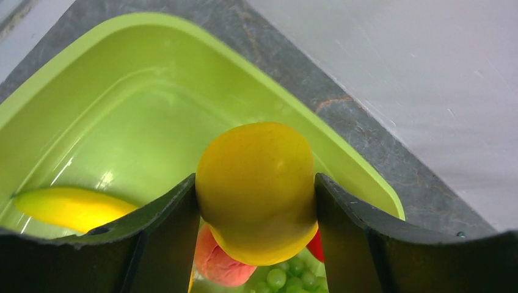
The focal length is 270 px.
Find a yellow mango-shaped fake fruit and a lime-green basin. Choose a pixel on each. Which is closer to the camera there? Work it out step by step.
Yellow mango-shaped fake fruit: pixel (254, 185), depth ≈ 11.8 cm
Lime-green basin: pixel (113, 118), depth ≈ 23.5 cm
Compare the depths: 11.8 < 23.5
Closer to the camera: yellow mango-shaped fake fruit
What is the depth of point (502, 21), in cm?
22.5
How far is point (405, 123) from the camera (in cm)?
40.5
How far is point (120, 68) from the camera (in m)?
0.21
